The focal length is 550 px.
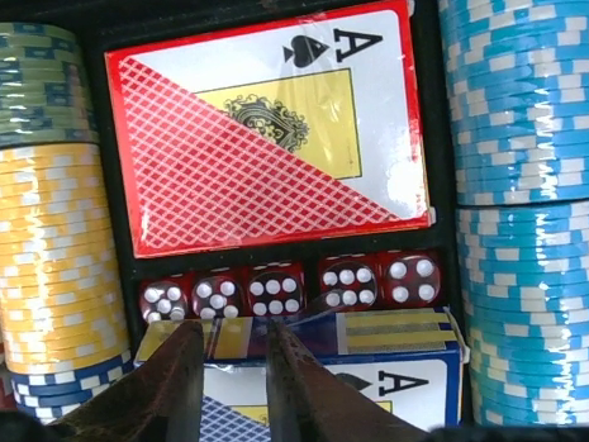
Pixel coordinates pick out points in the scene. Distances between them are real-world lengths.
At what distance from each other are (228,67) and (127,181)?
46 mm

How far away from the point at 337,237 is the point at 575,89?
0.072m

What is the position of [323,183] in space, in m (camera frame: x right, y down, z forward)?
(0.008, -0.011, 0.165)

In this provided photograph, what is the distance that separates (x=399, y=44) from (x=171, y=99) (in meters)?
0.068

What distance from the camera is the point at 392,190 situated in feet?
0.538

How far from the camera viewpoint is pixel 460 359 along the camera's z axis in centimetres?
14.5

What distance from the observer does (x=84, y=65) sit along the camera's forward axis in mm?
167

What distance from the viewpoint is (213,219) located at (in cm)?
16.8

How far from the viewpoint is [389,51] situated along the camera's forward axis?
0.160 metres

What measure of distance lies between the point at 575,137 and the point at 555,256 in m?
0.029

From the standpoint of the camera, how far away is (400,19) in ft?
0.521

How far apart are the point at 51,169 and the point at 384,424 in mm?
120

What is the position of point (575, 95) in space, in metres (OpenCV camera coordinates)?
(0.067, -0.030, 0.140)

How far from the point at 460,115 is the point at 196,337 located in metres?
0.091

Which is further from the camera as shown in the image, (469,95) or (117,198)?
(117,198)

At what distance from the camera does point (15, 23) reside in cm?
14.9

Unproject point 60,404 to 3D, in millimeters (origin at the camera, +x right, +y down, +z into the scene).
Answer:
(-70, 55, 156)

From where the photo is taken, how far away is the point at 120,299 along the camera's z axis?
171 mm

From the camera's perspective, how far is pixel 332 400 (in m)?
0.090
